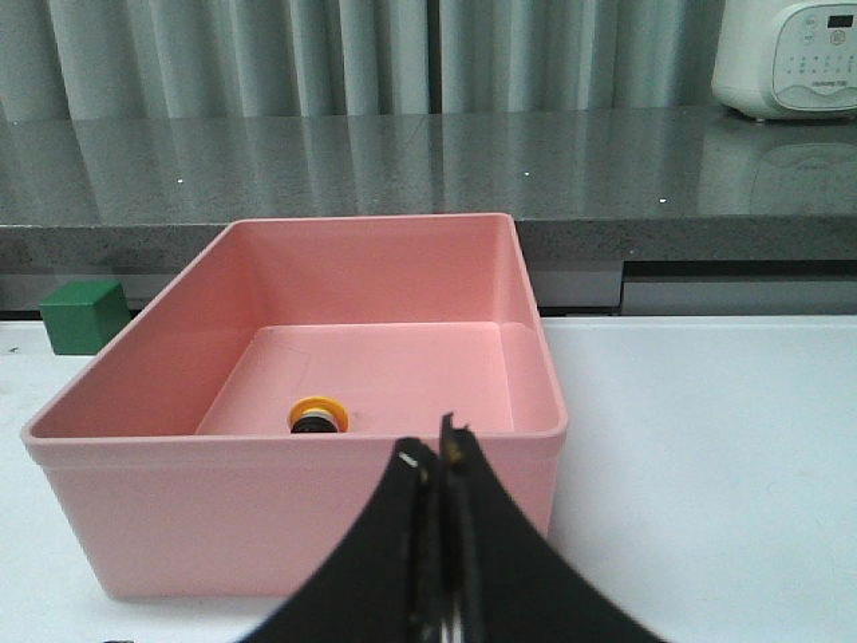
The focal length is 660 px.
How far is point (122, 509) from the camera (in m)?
0.303
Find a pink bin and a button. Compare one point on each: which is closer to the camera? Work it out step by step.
Pink bin: pixel (162, 509), depth ≈ 30.2 cm
Button: pixel (319, 414), depth ≈ 41.2 cm
Compare the depths: 30.2 < 41.2
Closer to the camera: pink bin
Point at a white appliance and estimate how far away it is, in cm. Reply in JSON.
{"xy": [793, 56], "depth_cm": 85.4}
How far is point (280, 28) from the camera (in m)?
1.152
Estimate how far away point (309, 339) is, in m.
0.577
